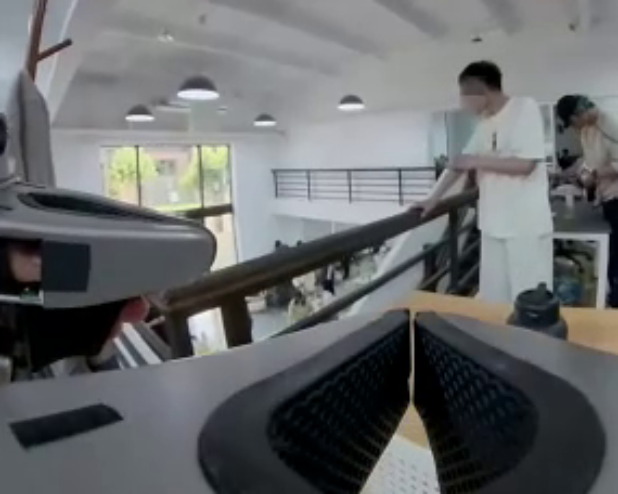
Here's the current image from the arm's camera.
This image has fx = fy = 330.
Using depth, how far is the spot at (614, 94) from the spot at (434, 31)? Round it. Reply in plain English.
3.1 m or so.
How far back from the spot at (614, 94) is the spot at (339, 154) along the optical axis? Round it. Reply in plain English.
The spot at (339, 154) is farther by 3.4 m.
distance from camera to the spot at (569, 61)? Round it. Reply in plain English.
Around 3.4 m.
Find the real distance, not the image one, between the spot at (569, 61) and the spot at (339, 154). Round it. Reply in plain English.
Around 4.6 m.
Check whether the distance from the camera to the spot at (454, 53) is below 2 m. Return a boolean.
false
Find the real distance, not the image one, between the spot at (525, 87) and the spot at (454, 53). Round it. Reply in plain English.
They're about 1.4 m apart.
